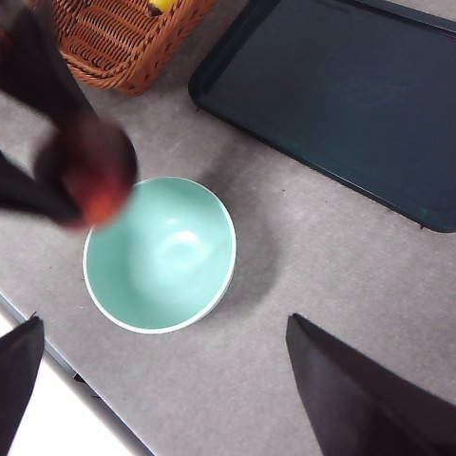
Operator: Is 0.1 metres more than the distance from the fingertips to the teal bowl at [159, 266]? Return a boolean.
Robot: False
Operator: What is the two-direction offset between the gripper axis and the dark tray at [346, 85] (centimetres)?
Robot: The gripper should go 15.4 centimetres right and 5.2 centimetres up.
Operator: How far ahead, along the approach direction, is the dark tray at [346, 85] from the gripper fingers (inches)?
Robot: Estimated 11.1 inches.
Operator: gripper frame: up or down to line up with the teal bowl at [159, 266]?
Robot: Shift down.
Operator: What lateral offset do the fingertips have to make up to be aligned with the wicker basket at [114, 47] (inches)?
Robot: Something like 2.2 inches left.
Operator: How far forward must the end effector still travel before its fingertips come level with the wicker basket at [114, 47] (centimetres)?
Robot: 40.0 centimetres in the pointing direction.
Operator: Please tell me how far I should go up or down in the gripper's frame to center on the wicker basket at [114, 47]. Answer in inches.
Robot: It's 3.4 inches up in the gripper's frame.
